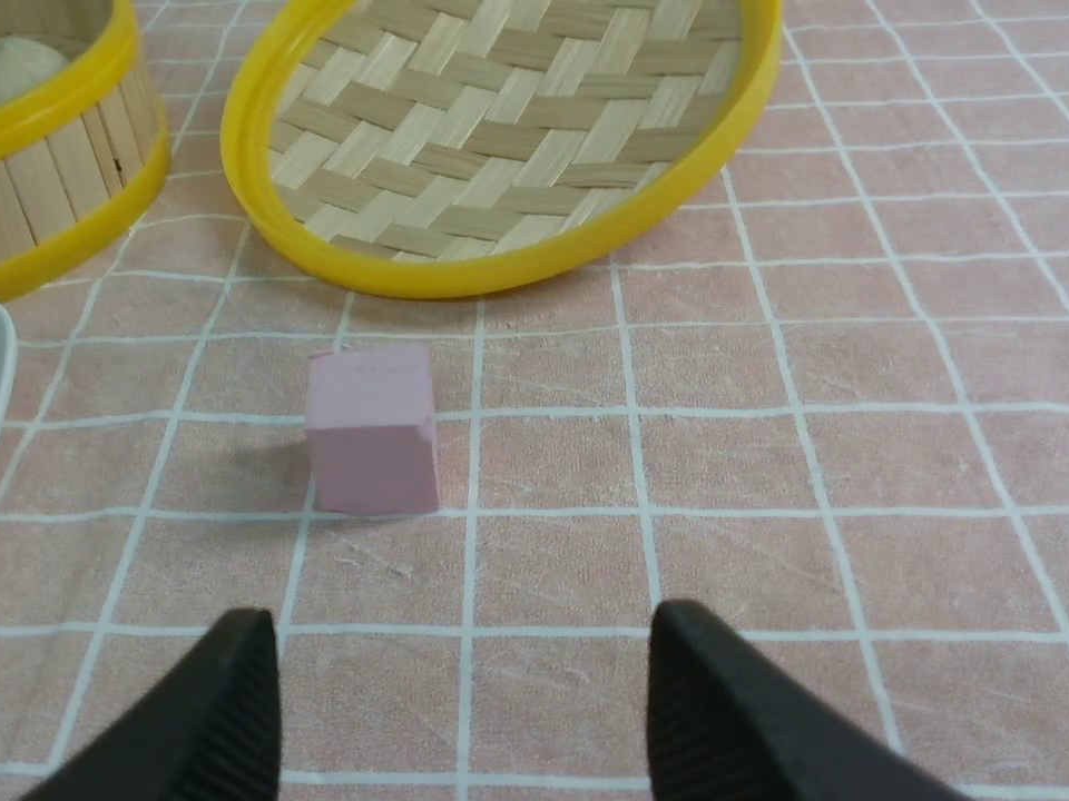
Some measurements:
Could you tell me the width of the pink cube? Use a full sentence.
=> To grasp the pink cube, the gripper must open about 3.5 cm.
